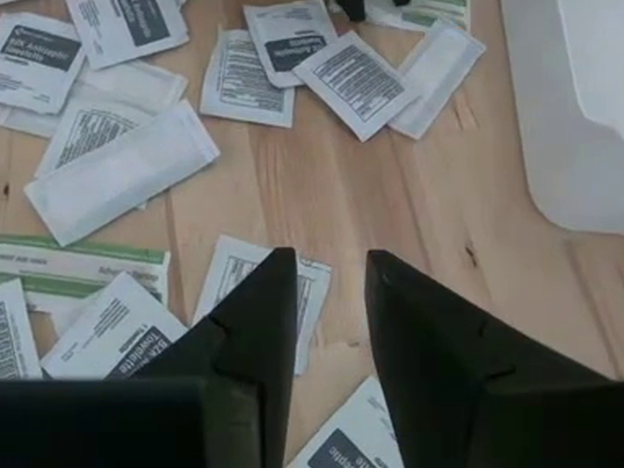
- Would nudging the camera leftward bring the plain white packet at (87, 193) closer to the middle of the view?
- yes
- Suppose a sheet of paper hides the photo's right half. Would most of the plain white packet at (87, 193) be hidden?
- no
